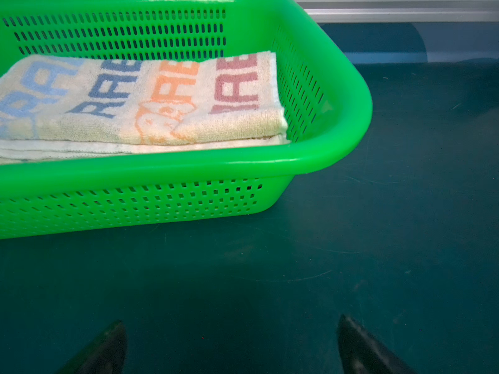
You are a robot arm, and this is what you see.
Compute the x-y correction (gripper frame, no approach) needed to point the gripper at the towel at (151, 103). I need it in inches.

2.8 inches left, 2.8 inches up

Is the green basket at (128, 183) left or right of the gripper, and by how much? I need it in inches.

2.0 inches left

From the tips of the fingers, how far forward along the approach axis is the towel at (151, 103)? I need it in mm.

about 151 millimetres

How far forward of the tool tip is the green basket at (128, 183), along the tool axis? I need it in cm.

about 3.7 centimetres

